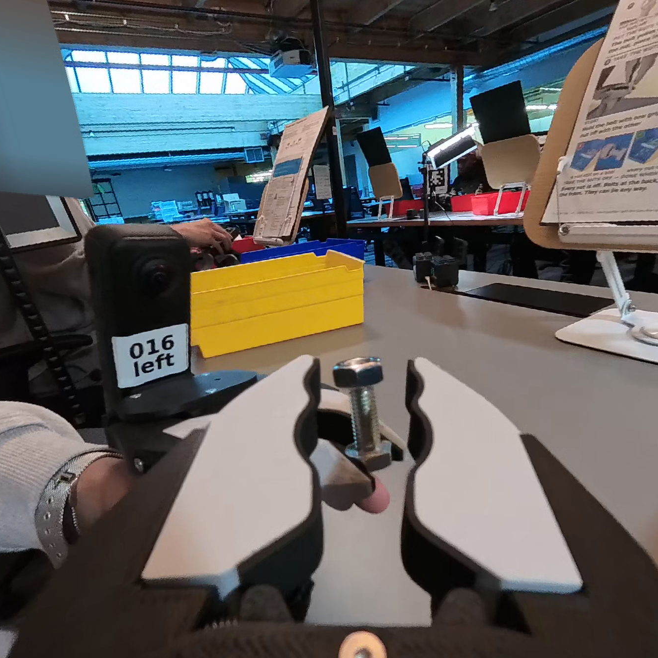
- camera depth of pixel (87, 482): 24 centimeters
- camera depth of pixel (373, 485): 13 centimeters
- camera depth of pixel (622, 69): 45 centimeters
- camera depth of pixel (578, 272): 188 centimeters
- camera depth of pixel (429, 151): 238 centimeters
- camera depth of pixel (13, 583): 33 centimeters
